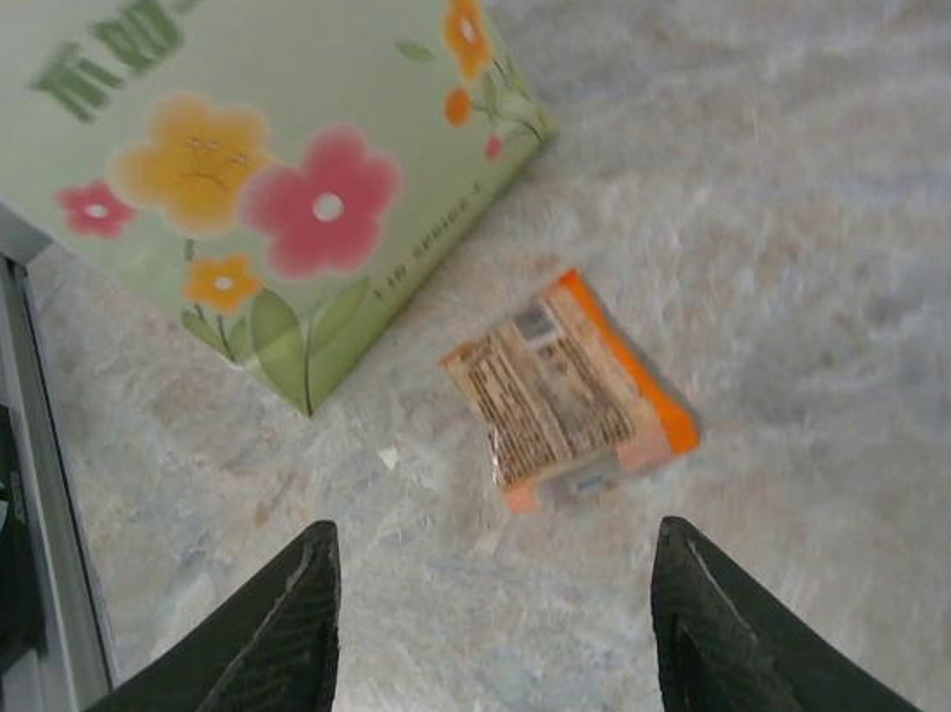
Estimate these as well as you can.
- Still short of the small orange packet after the jaws advance 6cm straight ahead? Answer in JSON.
- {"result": true}
- Should the hand be moved left or right to match up with the small orange packet? Answer in JSON.
- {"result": "right"}
